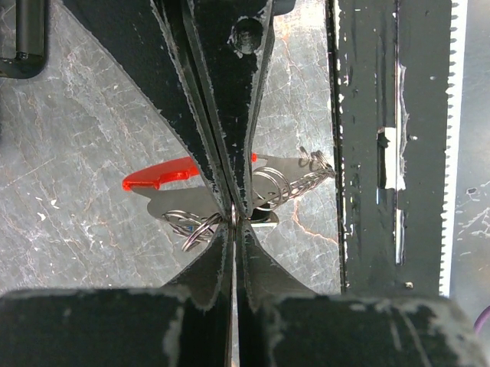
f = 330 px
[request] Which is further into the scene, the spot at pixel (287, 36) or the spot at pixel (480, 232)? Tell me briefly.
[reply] That would be the spot at pixel (480, 232).
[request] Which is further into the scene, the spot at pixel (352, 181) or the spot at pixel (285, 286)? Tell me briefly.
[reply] That would be the spot at pixel (352, 181).
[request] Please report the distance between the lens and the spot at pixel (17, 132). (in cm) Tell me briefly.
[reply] That's 36 centimetres.
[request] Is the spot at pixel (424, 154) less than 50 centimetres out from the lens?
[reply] yes
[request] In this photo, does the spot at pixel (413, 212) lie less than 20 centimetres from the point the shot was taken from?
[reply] no
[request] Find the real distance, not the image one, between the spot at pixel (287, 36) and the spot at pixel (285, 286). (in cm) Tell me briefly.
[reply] Roughly 31 centimetres in a straight line.
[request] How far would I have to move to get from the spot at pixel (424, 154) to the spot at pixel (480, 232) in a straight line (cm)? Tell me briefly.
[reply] Approximately 12 centimetres.
